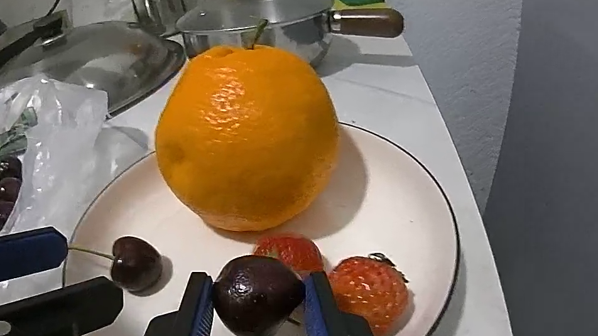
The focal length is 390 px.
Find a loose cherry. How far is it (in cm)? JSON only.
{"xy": [137, 265], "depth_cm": 17.4}
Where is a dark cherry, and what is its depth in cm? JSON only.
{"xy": [256, 298], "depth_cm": 11.1}
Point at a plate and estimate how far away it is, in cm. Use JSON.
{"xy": [426, 210], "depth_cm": 17.5}
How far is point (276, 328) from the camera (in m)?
0.12
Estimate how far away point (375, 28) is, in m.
0.34
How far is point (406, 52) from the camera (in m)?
0.40
